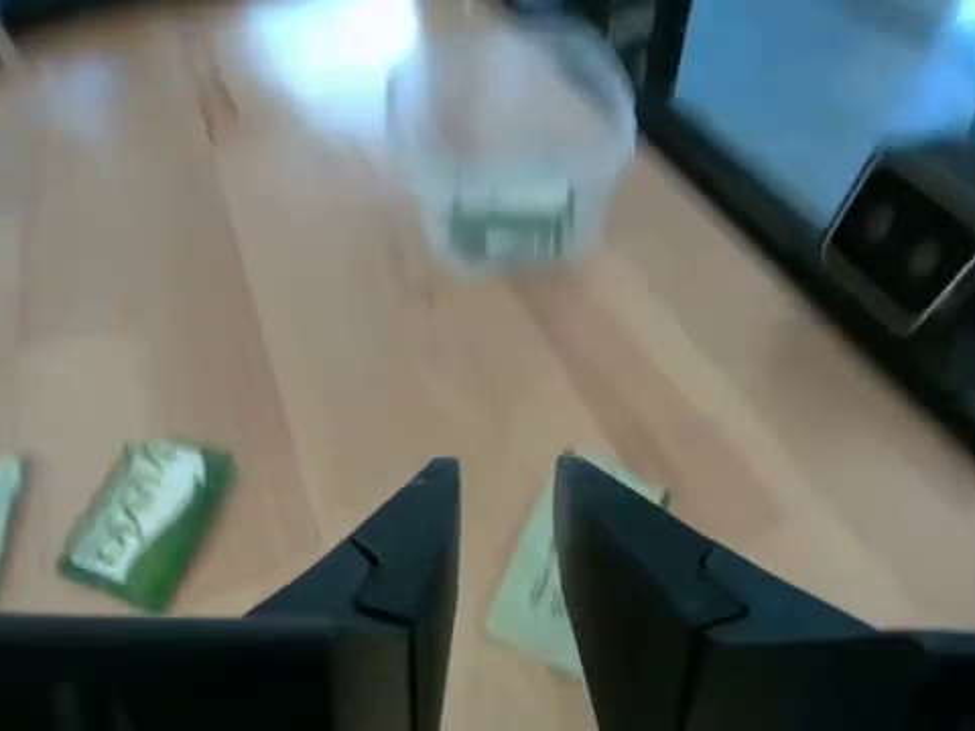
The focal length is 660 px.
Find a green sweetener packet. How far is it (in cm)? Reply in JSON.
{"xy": [139, 535], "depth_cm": 19.8}
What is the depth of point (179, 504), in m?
0.202
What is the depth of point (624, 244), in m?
0.265
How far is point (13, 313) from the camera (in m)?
0.271
